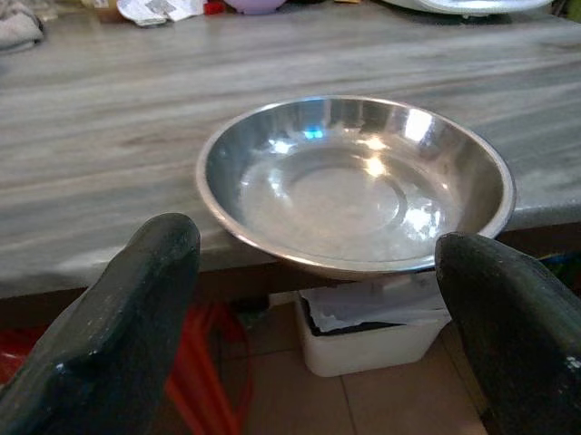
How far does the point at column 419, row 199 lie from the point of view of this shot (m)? About 0.209 m
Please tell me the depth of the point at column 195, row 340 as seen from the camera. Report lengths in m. About 0.492 m
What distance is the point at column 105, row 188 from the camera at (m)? About 0.224 m
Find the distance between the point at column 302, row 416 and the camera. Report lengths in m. About 0.813 m
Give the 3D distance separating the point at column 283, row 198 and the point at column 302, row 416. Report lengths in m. About 0.752 m
